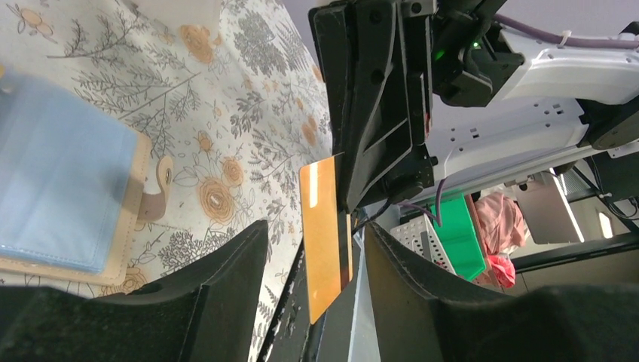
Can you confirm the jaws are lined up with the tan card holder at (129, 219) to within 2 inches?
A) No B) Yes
A
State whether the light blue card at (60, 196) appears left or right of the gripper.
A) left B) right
A
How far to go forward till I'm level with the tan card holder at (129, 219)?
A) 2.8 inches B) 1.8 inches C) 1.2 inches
C
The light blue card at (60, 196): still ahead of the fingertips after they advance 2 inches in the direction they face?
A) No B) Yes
A
